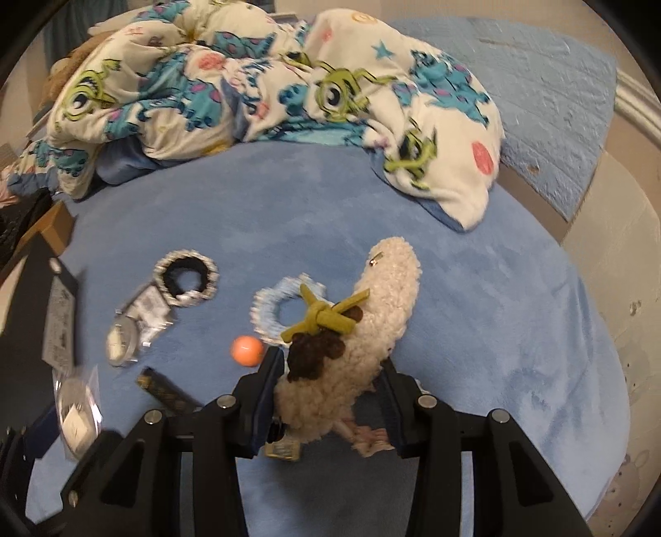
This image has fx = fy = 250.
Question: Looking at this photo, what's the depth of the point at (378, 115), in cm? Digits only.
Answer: 38.6

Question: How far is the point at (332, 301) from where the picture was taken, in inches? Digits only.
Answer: 8.8

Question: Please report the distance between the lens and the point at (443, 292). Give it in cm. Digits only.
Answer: 21.8

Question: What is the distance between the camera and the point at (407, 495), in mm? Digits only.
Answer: 120

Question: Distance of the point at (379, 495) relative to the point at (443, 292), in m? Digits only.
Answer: 0.179

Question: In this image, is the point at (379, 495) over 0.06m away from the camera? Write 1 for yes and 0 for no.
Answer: 1

